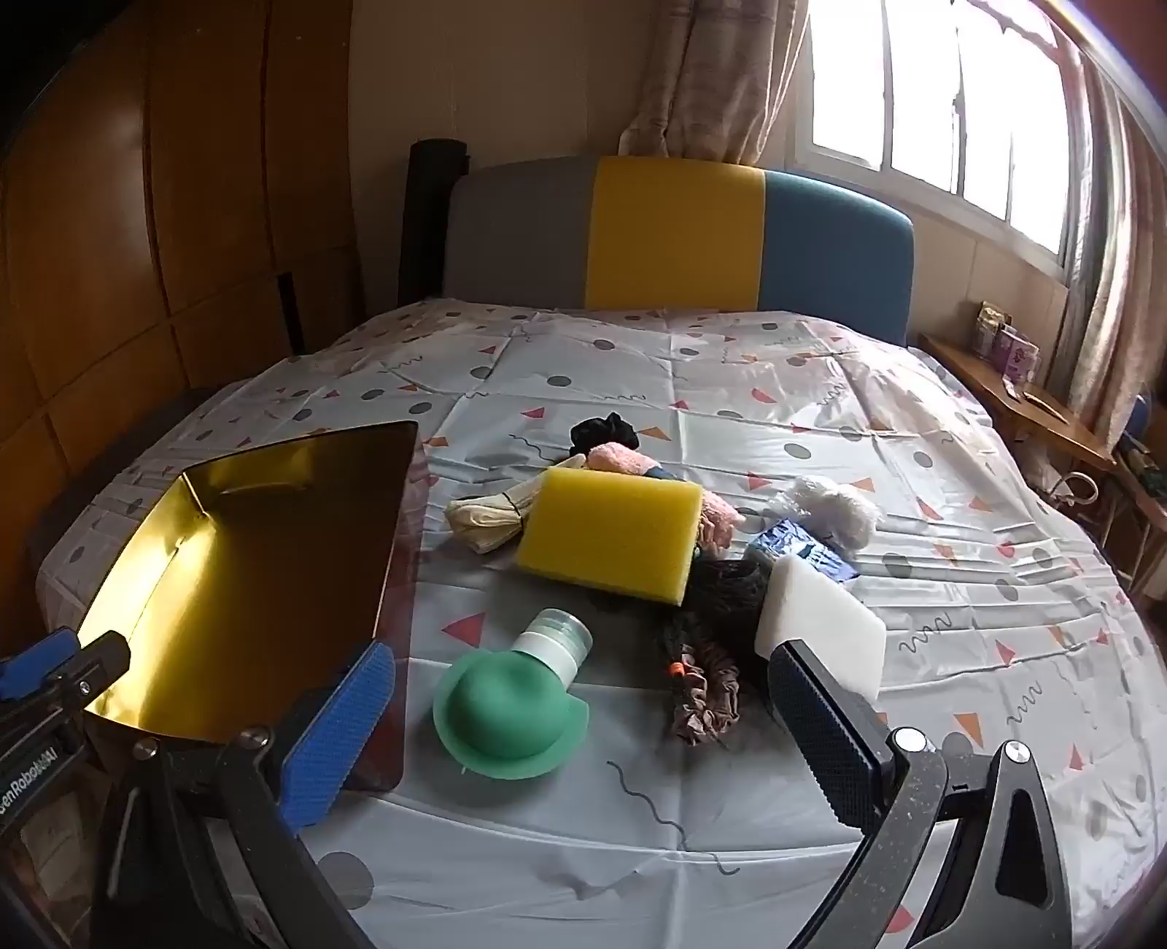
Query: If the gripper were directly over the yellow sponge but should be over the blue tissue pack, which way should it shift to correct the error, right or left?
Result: Right.
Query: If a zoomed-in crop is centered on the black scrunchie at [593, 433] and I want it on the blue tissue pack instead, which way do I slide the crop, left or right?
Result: Right.
